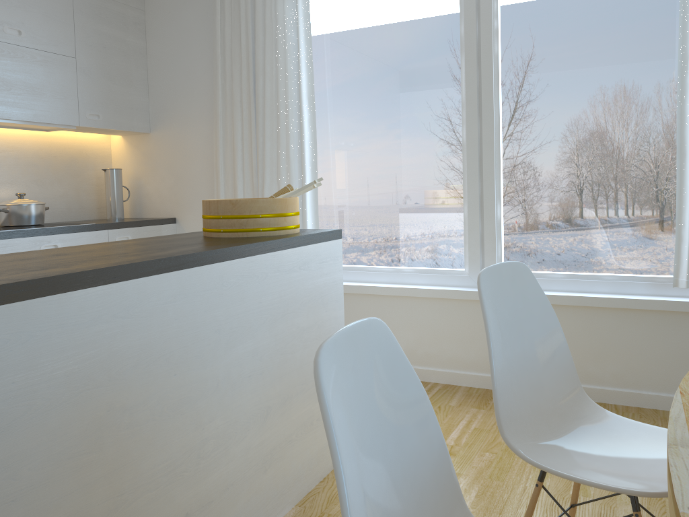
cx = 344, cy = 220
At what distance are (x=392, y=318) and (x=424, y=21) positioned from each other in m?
1.72

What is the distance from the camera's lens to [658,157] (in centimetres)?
292

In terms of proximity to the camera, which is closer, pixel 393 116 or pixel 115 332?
pixel 115 332

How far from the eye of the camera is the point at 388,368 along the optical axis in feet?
3.30

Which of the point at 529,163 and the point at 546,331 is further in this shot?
the point at 529,163

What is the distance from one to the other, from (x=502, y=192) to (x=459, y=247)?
1.29 feet

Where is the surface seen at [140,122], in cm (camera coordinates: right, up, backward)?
(-142, 68, -413)

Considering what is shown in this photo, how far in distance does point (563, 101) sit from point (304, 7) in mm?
1609

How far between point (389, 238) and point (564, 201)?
1.01 metres

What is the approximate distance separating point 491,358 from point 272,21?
9.20 ft

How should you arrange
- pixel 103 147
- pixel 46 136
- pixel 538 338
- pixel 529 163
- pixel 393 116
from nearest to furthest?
pixel 538 338, pixel 529 163, pixel 393 116, pixel 46 136, pixel 103 147

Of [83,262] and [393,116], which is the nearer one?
[83,262]

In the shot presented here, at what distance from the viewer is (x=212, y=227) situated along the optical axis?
2208 millimetres

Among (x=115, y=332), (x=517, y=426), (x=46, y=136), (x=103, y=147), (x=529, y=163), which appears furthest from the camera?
(x=103, y=147)

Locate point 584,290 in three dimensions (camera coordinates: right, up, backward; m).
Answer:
(1.24, -0.36, -3.07)

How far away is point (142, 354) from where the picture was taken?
57.4 inches

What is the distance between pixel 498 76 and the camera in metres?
3.21

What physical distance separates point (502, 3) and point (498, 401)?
95.8 inches

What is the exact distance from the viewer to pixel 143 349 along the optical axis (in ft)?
4.80

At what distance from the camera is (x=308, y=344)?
2197 millimetres

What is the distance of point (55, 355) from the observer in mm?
1240

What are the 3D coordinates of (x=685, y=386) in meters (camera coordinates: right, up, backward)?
(0.63, -0.31, -1.11)

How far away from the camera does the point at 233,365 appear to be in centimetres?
179
